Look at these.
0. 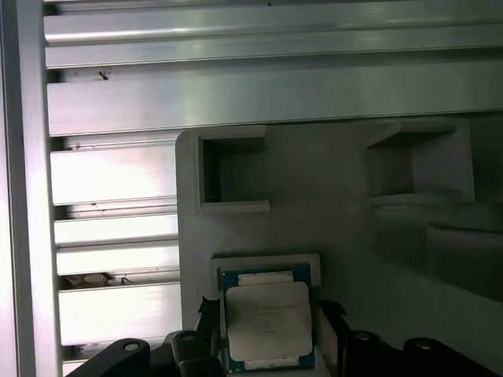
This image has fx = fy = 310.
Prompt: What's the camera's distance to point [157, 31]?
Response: approximately 18.2 cm

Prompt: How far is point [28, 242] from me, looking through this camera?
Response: approximately 17.6 cm

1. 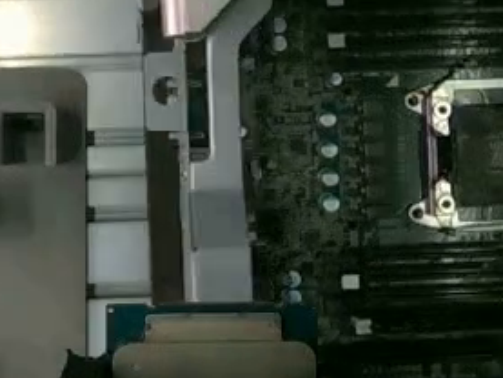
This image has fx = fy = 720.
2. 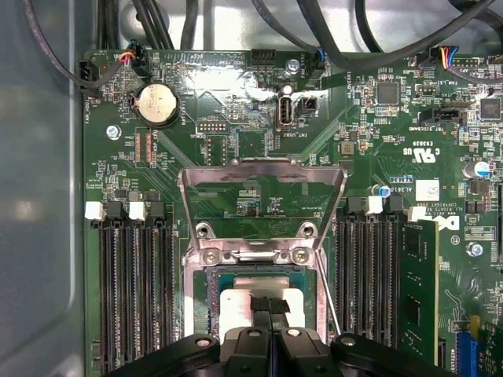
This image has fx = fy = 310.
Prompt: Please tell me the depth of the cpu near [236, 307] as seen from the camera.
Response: approximately 15.7 cm

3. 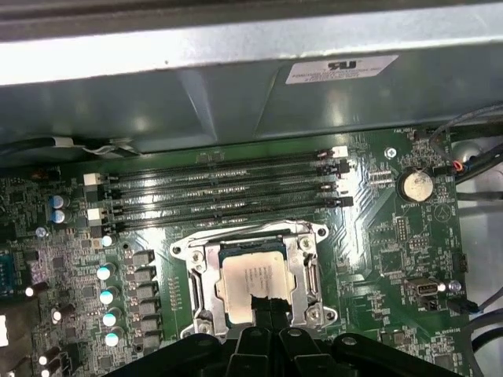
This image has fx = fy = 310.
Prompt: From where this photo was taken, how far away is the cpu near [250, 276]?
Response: approximately 19.7 cm

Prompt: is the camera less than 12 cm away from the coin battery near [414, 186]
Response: no

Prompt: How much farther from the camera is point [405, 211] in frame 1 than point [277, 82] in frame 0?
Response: 19.0 cm

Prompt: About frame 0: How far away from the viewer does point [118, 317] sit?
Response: approximately 17.6 cm

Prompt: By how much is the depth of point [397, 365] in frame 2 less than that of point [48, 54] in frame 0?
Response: 9.5 cm

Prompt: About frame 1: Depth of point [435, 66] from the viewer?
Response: approximately 36.8 cm

